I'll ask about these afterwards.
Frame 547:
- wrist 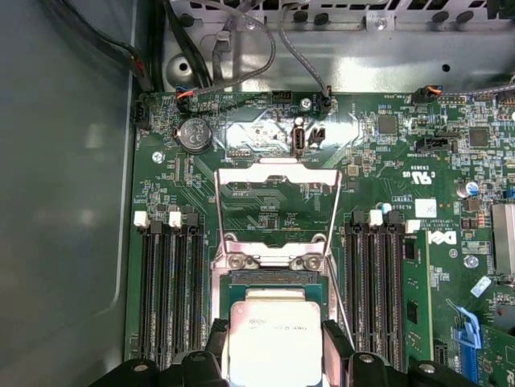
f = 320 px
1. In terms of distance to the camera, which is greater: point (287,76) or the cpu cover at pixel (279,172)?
point (287,76)
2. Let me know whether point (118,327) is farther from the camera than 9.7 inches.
No
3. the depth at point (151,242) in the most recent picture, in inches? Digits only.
7.7
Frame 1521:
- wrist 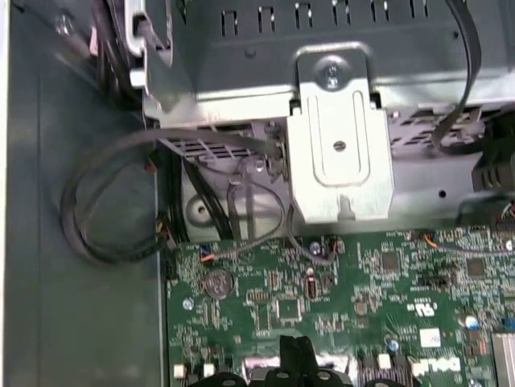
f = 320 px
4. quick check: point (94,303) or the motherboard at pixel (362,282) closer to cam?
point (94,303)
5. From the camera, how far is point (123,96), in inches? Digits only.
6.5
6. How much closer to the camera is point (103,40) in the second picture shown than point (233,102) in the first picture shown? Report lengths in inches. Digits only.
2.8
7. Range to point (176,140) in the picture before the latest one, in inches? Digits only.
8.1
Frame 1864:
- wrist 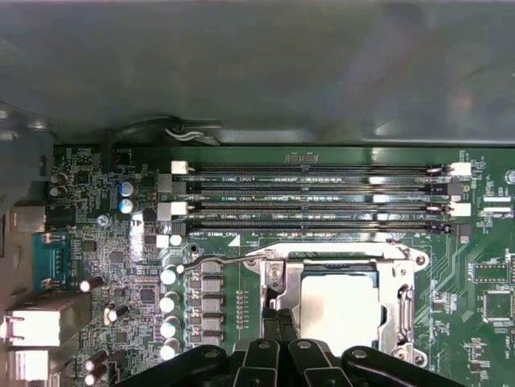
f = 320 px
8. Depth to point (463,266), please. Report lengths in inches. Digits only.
7.0
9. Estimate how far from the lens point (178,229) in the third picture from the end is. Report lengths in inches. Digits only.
7.6
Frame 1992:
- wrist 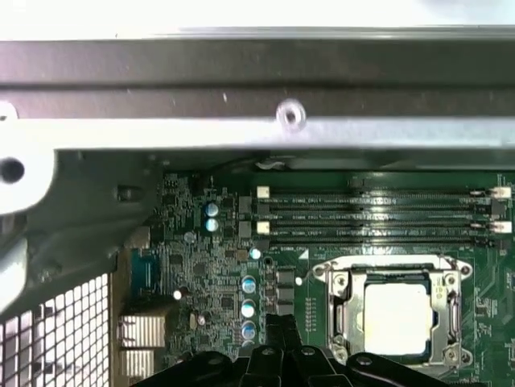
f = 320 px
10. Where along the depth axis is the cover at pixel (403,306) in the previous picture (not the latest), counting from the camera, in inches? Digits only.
6.8
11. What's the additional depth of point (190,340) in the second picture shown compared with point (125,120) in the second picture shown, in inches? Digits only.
1.5
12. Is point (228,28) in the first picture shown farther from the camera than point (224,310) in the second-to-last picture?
Yes
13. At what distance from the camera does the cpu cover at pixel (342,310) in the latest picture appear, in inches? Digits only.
7.7
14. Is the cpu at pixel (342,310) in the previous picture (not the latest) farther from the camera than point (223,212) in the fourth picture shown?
No
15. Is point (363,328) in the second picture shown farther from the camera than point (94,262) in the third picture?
Yes
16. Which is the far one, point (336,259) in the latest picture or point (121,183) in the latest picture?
point (336,259) in the latest picture
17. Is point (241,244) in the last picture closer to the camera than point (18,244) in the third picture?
No
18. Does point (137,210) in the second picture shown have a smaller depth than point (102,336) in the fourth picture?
No
